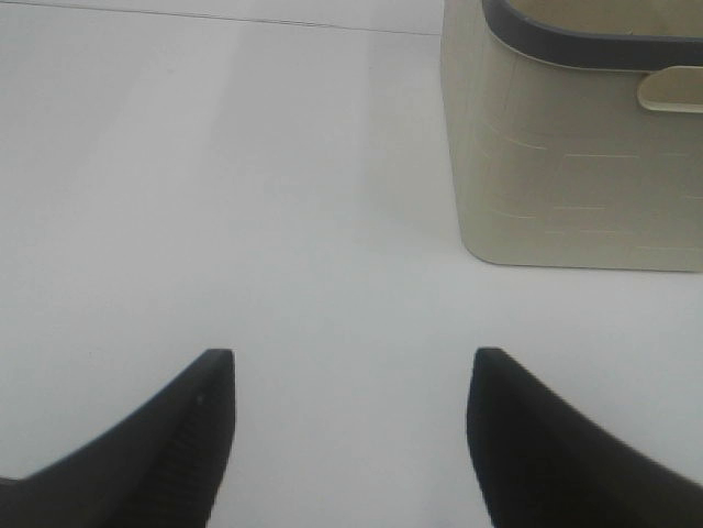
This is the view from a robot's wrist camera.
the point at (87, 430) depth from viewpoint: 37.0 centimetres
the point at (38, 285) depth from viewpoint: 44.3 centimetres
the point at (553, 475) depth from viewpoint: 8.0 centimetres
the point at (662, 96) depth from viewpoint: 31.4 centimetres
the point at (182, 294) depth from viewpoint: 43.9 centimetres
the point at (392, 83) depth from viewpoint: 61.9 centimetres
